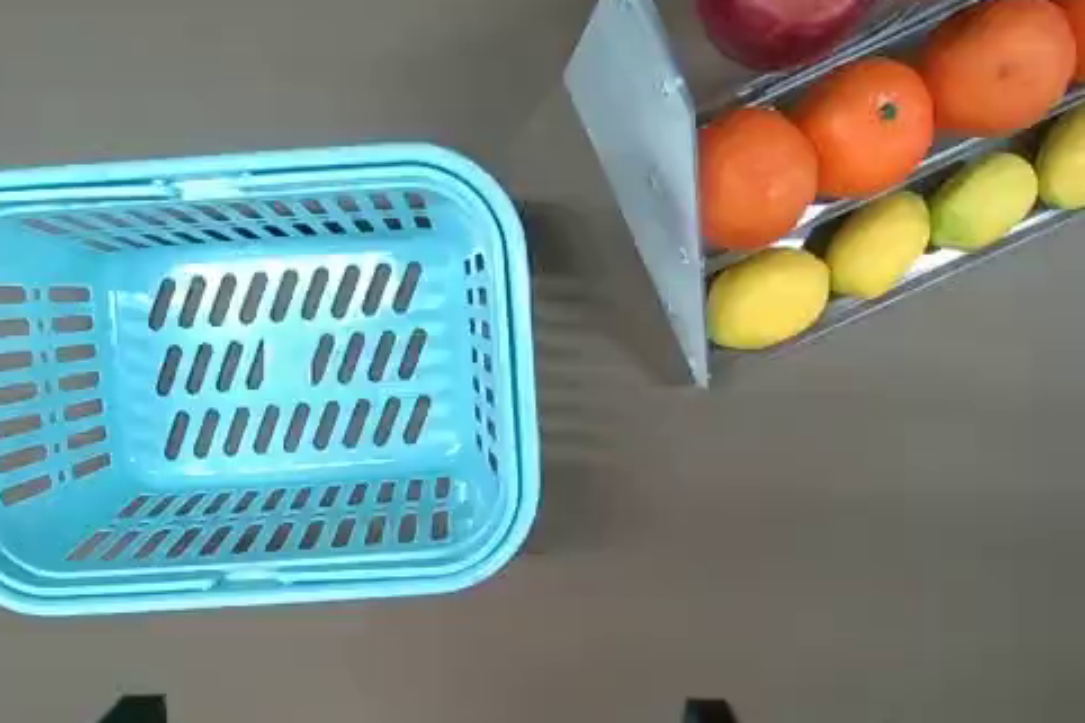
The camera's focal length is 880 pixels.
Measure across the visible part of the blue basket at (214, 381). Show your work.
True span ≈ 23.0 cm
Edges: (205, 159), (232, 604)
Span in the image = √((232 − 205)² + (604 − 159)²) = 446 px
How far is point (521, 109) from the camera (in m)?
0.601
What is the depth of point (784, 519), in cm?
64.9
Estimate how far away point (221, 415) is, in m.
0.630
